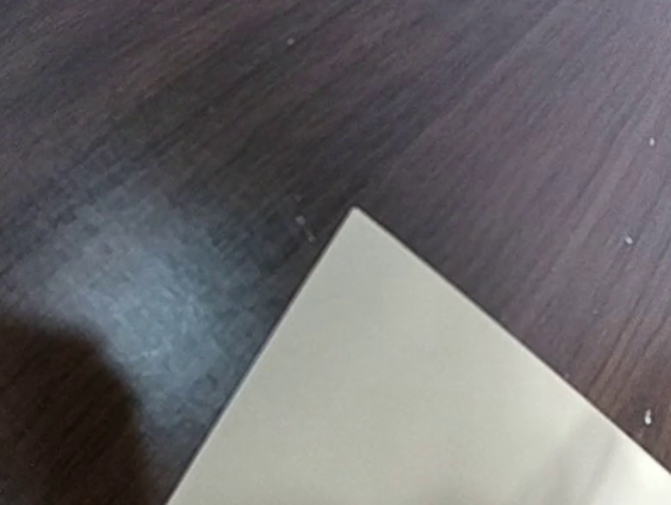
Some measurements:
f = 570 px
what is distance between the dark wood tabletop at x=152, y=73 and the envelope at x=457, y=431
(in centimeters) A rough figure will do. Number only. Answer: 9
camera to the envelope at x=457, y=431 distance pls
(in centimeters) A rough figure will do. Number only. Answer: 11
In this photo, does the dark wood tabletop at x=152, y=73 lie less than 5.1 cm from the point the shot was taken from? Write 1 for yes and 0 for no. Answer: 0
